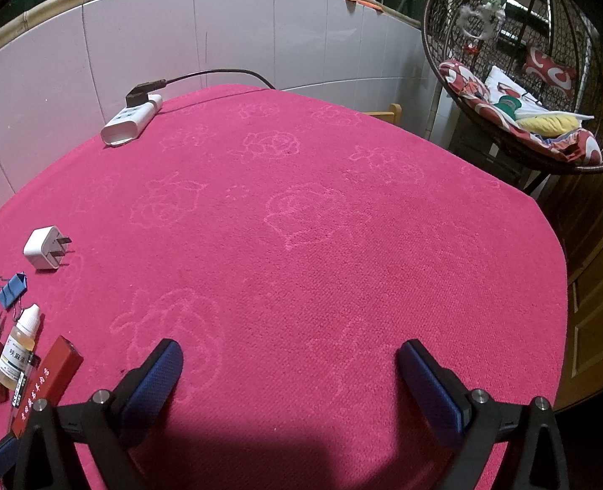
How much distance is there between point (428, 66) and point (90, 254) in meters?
1.740

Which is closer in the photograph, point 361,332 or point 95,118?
point 361,332

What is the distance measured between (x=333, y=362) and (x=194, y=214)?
130 mm

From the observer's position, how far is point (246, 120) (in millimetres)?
274

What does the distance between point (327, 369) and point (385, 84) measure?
113.9cm

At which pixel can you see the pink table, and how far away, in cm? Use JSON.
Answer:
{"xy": [335, 242], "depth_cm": 15.3}

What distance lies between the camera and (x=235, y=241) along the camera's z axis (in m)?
0.151

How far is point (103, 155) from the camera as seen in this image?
24.0 cm

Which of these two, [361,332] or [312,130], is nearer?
[361,332]

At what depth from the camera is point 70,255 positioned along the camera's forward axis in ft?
0.454

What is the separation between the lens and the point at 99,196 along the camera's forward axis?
0.601ft

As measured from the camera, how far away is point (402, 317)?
123mm

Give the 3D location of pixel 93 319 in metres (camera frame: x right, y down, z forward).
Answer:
(-0.121, 0.041, 0.109)

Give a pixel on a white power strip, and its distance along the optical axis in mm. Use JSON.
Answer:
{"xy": [131, 121], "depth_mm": 241}

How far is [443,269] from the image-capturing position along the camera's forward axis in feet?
0.470

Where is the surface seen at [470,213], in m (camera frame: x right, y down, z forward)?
(0.141, -0.029, 0.181)

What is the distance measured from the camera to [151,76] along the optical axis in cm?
31.4

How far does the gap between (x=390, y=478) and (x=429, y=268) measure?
0.118 m
